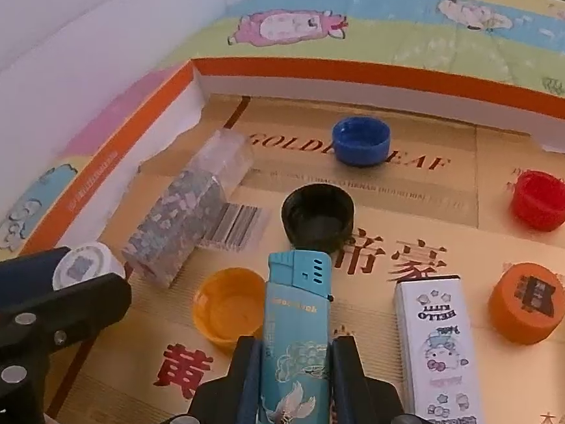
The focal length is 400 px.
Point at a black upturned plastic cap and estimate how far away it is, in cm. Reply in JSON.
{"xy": [318, 216], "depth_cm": 17.1}
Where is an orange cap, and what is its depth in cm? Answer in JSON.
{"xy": [528, 300], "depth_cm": 12.9}
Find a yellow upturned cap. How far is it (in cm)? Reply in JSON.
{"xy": [229, 300], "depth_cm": 15.3}
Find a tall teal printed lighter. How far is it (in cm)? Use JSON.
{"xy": [295, 372], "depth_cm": 11.7}
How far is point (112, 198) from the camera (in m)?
0.200
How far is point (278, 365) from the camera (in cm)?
11.8
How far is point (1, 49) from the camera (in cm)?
19.2
